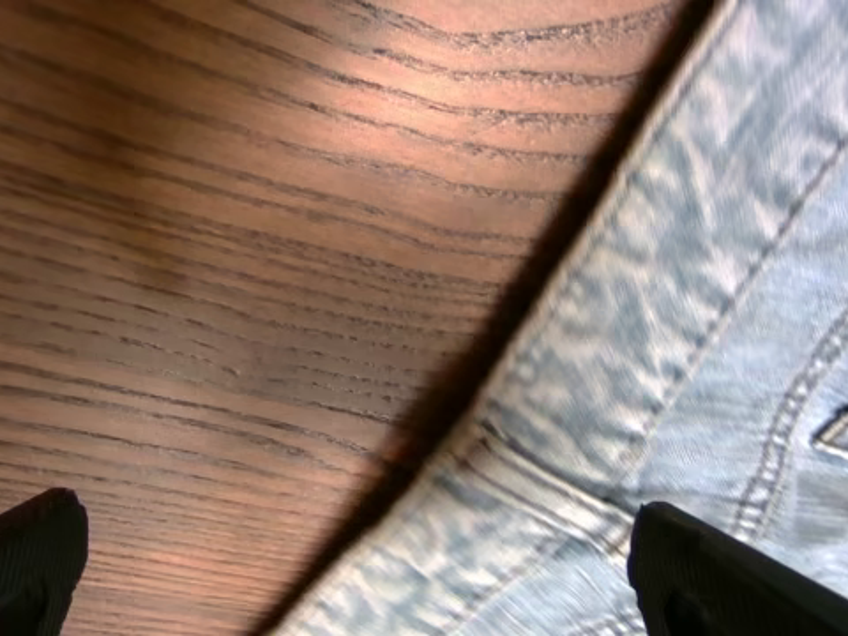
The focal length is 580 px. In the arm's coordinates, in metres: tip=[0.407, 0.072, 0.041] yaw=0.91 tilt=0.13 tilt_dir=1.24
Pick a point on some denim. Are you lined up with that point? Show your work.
Denim: at (707, 382)
Going straight down, the gripper lands at: (334, 377)
Gap right in the image ≈ 0.100 m
Gap up in the image ≈ -0.008 m
Image right, in the arm's axes = (cos(yaw), sin(yaw)) = (cos(0.91), sin(0.91)) = (0.614, 0.790)
Image up, in the arm's axes = (-sin(yaw), cos(yaw)) = (-0.790, 0.614)
Move = gap right × image right + gap up × image up = 0.100 × (0.614, 0.790) + (-0.008) × (-0.790, 0.614) = (0.068, 0.074) m
Target = tip + move = (0.407, 0.072) + (0.068, 0.074) = (0.475, 0.146) m
Length of the move = √(0.068² + 0.074²) = 0.100 m
Lined up (within 0.02 m)? 0.100 ≥ 0.02, so no
